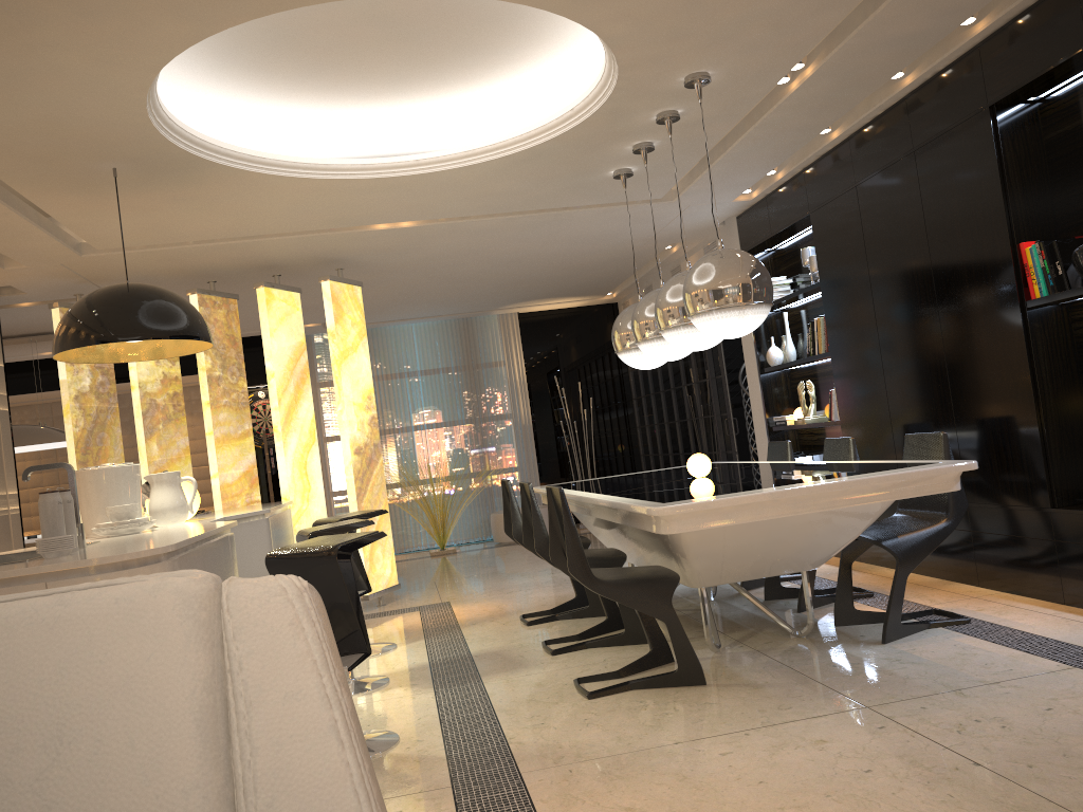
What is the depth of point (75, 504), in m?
3.217
